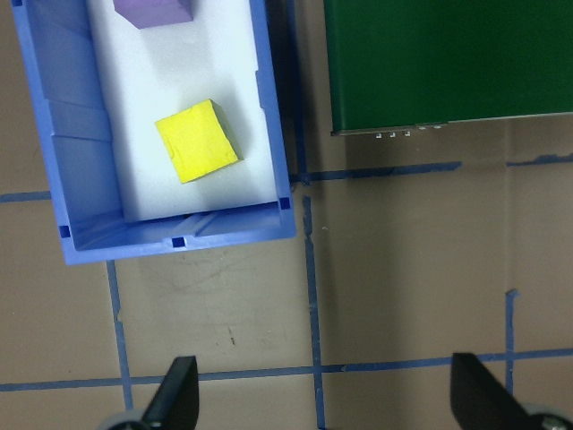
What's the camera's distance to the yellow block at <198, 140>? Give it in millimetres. Roughly 396 millimetres.
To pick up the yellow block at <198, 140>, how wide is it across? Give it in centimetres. Roughly 5.8 centimetres.
